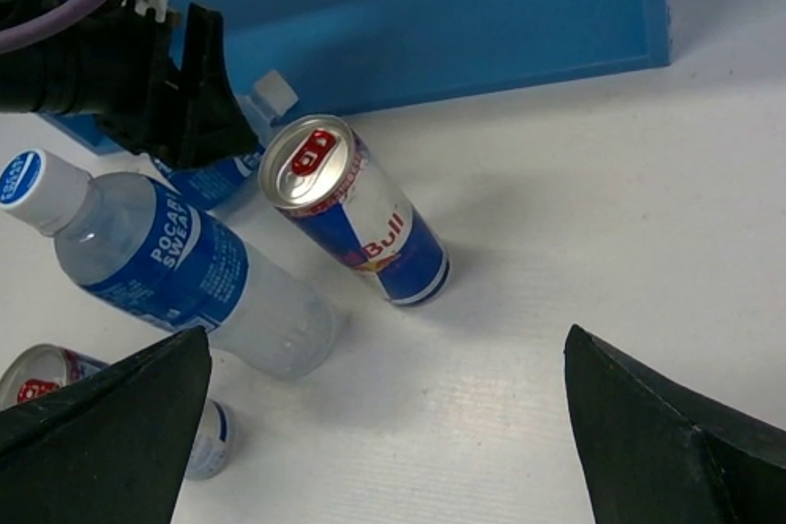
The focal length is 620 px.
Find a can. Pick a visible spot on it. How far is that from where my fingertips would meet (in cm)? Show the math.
Where the fingertips would meet: pixel (383, 347), depth ~ 14.9 cm
Can: pixel (321, 177), depth ~ 28.8 cm
Ahead = object depth - fingertip depth = 28.8 - 14.9 = 13.9 cm
Right of the fingertips ~ -3.4 cm
Down from the fingertips ~ -6.1 cm
Total distance = sqrt(ahead**2 + right**2 + down**2) = sqrt(13.9**2 + (-3.4)**2 + (-6.1)**2) = 15.6 cm
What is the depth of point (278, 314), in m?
0.360
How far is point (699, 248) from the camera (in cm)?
33.6
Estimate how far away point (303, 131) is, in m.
0.302
